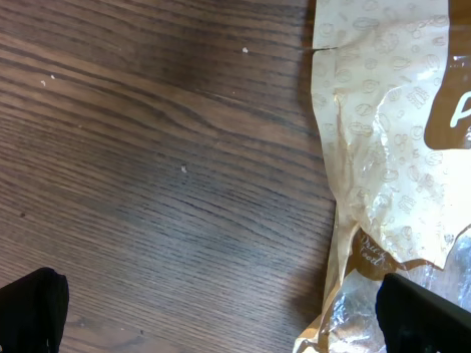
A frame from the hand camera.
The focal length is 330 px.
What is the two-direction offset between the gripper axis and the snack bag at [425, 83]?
7.2 cm right, 5.1 cm up
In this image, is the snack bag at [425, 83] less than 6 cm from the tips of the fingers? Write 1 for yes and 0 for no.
0
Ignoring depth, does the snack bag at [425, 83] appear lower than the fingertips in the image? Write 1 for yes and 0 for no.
0
